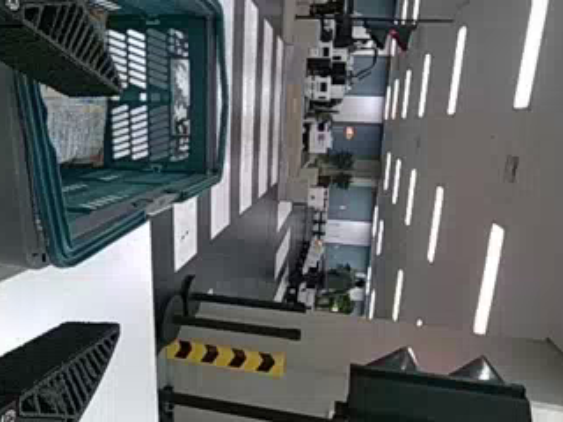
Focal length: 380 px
Looking through the camera, the surface at [175, 363] is about 2.57 m away.
The offset in depth of the surface at [345, 64] relative to the surface at [238, 32] is 5.54 m.
From the lens, the surface at [298, 95] is about 7.16 m away.
The camera is separated from the surface at [447, 50] by 6.49 m.
